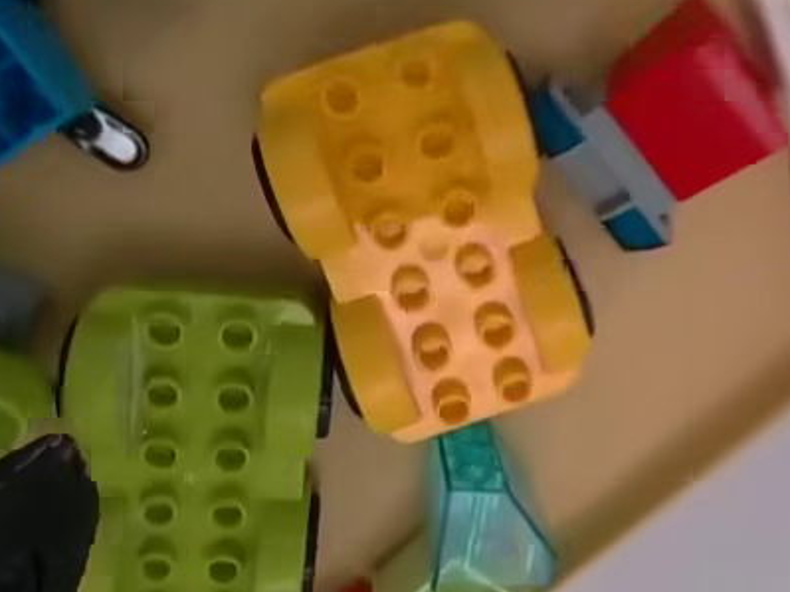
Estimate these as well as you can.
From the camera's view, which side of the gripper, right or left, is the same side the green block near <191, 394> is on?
Left.
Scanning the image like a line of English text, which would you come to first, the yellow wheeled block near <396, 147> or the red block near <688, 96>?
The yellow wheeled block.
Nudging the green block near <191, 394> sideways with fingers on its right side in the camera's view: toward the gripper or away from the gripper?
Away from the gripper.
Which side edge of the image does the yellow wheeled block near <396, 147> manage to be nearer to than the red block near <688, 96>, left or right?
Left.
